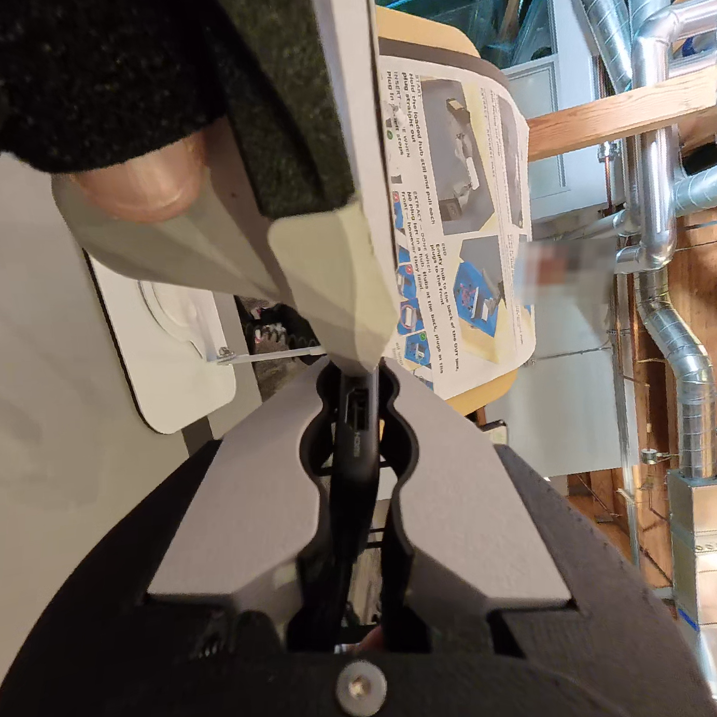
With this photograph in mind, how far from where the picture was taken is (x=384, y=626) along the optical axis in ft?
0.303

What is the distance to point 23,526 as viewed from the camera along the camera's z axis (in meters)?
0.207

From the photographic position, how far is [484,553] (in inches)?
2.64

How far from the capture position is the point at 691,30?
8.128 feet

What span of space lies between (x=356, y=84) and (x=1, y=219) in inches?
10.77

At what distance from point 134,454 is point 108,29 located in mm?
301

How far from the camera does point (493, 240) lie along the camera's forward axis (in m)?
0.428

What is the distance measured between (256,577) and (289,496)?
0.057 feet

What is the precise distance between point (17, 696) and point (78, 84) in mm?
73

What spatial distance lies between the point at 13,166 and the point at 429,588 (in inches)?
12.87

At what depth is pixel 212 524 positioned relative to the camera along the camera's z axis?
0.236ft

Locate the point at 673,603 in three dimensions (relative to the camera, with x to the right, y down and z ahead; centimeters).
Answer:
(352.7, 275.1, 439.5)

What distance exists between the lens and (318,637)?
76mm

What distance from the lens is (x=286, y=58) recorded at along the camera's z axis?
0.048 metres

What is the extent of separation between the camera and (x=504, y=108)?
46.2 centimetres

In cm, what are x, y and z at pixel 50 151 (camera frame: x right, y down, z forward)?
(-3.7, -2.5, 5.4)

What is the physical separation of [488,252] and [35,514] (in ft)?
1.345

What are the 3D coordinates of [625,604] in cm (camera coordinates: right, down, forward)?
(4.0, 3.7, 5.9)
